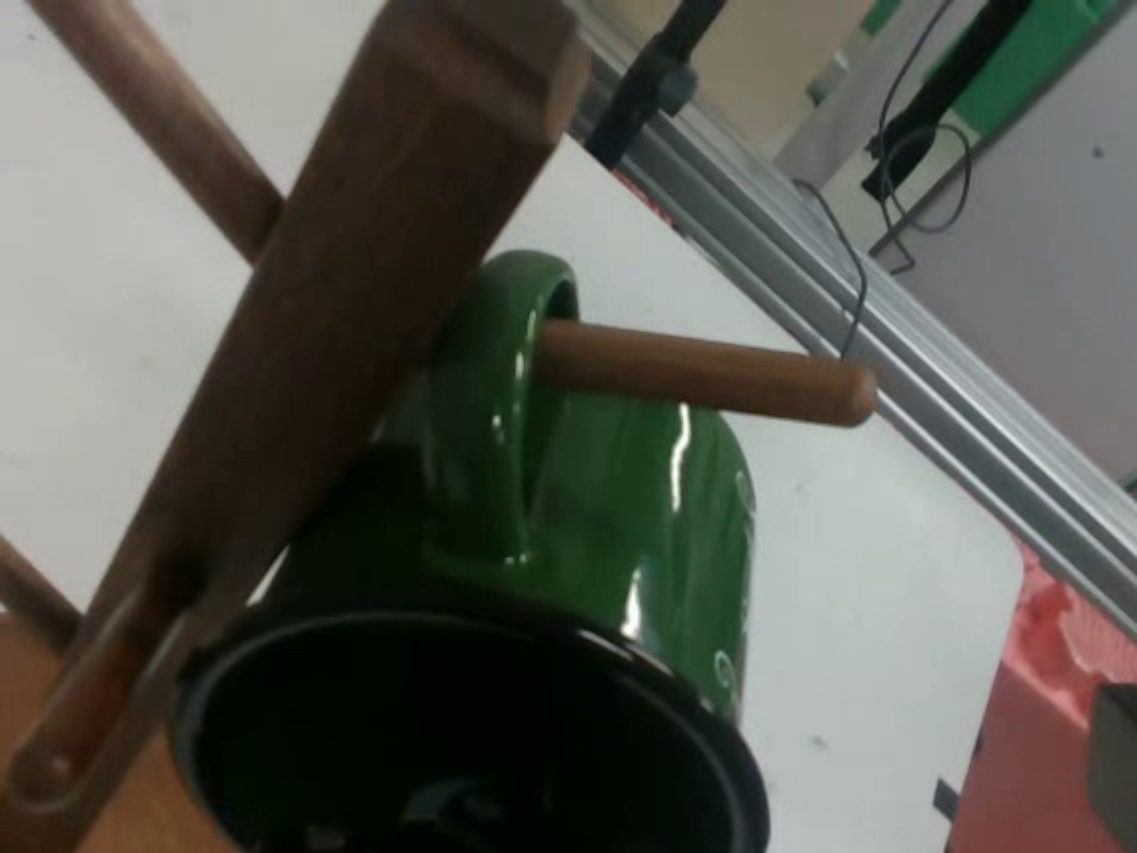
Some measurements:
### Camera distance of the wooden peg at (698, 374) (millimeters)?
Depth: 160mm.

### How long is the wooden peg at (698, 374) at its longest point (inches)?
It comes to about 1.8in.

